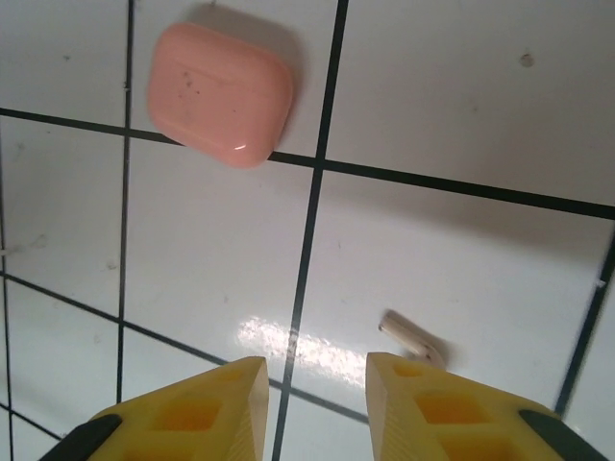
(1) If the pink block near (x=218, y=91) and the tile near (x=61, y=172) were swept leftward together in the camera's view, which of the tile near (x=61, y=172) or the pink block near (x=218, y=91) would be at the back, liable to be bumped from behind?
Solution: The pink block.
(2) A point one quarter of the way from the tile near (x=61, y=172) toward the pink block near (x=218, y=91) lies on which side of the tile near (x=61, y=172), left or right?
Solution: Right.
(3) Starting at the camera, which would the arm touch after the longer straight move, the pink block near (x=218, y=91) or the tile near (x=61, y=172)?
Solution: The tile.
